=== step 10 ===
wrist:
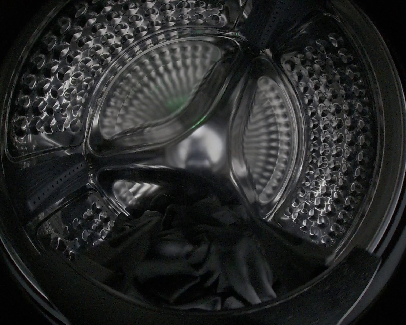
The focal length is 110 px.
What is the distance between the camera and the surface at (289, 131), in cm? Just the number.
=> 22.3
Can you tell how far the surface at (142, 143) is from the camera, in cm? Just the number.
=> 16.0
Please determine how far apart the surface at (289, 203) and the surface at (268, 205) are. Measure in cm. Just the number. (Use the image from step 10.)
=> 5.5
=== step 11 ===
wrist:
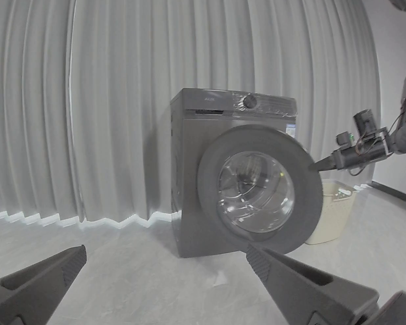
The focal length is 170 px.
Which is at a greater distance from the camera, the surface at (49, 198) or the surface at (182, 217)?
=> surface at (49, 198)
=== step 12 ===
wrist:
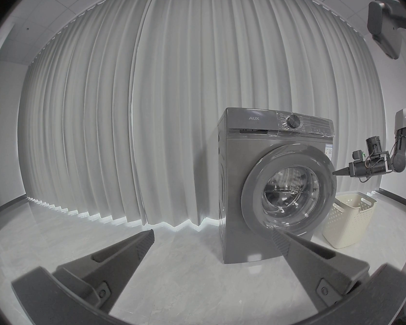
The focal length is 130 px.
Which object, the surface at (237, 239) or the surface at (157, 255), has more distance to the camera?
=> surface at (157, 255)
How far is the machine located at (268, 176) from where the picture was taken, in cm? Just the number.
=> 49.3
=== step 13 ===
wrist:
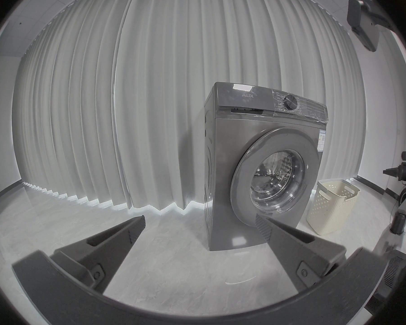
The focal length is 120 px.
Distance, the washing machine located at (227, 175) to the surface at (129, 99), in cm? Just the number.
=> 80.8
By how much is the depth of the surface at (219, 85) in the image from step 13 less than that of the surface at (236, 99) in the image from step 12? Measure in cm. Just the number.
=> 53.8
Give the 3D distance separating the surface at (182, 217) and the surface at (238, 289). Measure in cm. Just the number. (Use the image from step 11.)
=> 43.3
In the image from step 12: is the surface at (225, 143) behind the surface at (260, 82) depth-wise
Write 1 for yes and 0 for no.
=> 0
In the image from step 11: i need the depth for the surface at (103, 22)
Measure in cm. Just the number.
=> 74.8
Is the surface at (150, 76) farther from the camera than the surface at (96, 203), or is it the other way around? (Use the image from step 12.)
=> surface at (96, 203)
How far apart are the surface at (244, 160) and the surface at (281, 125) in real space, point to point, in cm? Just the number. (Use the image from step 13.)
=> 20.7
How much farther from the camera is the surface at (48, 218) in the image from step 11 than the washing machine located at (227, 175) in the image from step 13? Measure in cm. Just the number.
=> 48.8
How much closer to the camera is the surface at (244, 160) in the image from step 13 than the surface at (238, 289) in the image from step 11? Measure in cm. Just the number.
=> 28.8
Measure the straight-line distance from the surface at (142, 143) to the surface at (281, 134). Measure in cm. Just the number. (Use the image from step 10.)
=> 31.1
